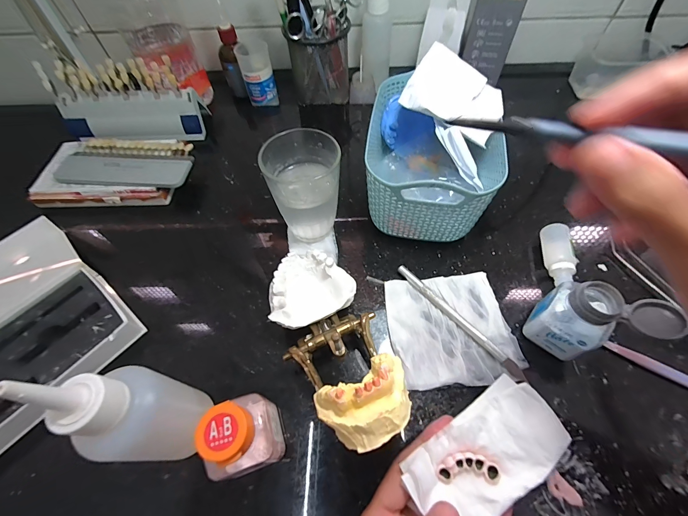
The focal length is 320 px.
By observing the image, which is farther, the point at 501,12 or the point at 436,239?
the point at 501,12

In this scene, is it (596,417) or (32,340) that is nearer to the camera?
(596,417)

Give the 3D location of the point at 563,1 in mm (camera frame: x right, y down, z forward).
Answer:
(346, -406, 500)

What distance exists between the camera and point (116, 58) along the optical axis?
1.754 ft

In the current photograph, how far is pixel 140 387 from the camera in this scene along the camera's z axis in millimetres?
172

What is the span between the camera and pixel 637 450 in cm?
22.5

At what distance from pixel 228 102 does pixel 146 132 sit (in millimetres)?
165

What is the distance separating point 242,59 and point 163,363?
397mm

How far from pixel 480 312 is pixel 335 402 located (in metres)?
0.168

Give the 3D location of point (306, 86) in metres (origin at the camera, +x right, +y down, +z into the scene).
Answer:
(-0.055, -0.247, 0.456)

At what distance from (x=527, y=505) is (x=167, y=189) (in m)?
0.431

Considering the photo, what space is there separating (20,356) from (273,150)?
26.4 cm

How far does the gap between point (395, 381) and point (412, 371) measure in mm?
65

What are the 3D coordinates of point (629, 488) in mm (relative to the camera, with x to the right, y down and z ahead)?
(193, 156, 214)

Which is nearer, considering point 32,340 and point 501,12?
point 32,340

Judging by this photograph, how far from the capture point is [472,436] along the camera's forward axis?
7.62 inches

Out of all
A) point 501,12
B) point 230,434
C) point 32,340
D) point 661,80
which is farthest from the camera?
point 501,12

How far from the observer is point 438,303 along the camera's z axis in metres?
0.282

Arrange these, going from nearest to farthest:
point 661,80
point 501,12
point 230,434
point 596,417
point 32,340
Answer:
point 661,80 < point 230,434 < point 596,417 < point 32,340 < point 501,12

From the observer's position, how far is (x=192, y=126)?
16.19 inches

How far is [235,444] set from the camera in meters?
0.175

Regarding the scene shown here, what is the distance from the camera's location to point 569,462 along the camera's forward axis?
22.4 centimetres

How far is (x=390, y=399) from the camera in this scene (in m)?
0.186
